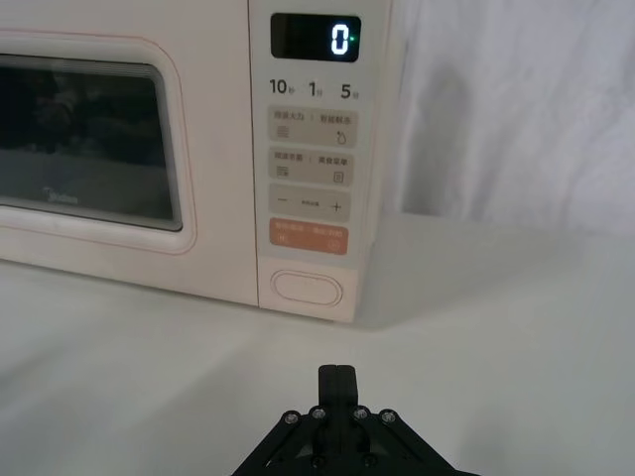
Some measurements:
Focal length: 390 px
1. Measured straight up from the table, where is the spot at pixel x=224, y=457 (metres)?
~0.000 m
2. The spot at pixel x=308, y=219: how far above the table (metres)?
~0.103 m
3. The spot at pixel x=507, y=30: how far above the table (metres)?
~0.228 m
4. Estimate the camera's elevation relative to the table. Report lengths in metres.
~0.227 m
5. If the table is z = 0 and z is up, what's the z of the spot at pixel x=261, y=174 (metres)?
~0.131 m
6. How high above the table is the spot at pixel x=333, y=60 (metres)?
~0.207 m
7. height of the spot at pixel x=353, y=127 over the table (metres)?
~0.169 m
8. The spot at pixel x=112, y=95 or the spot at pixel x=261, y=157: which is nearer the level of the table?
The spot at pixel x=261, y=157
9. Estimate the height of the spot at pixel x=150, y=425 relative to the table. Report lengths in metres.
~0.000 m
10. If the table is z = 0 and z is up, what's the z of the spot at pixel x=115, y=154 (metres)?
~0.130 m
